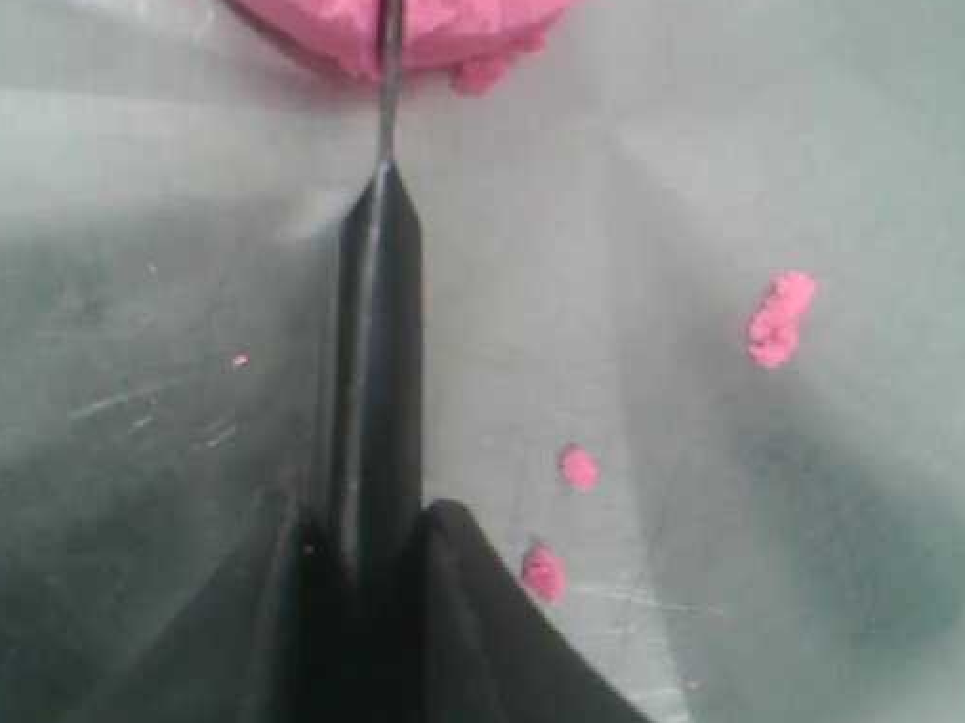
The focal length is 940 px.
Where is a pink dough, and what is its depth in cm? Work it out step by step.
Pixel: (777, 319)
Edges: (763, 367), (794, 270)
Size in the image = √((794 - 763)² + (367 - 270)²) = 102 px
Physical size ≈ 1.6 cm
Distance from the camera = focal length × physical size / size in the image = 940 × 1.6 / 102 = 14.7 cm
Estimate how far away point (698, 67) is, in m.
0.15
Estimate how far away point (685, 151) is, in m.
0.15
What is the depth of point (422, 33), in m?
0.12
